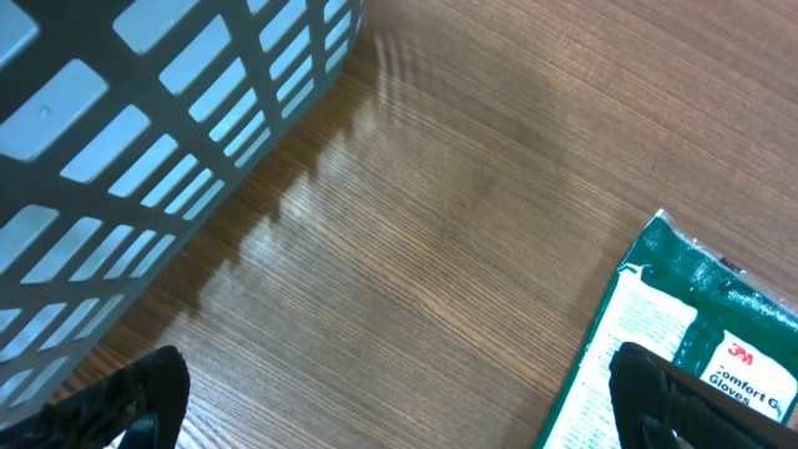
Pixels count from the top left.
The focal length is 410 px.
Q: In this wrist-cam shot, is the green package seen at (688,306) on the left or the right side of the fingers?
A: right
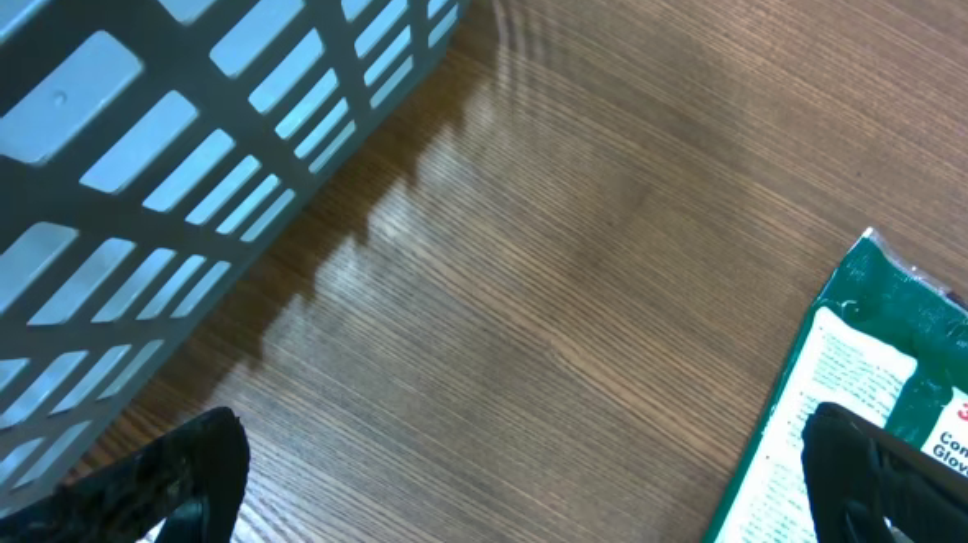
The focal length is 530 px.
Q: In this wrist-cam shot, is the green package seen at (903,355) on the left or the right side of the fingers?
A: right
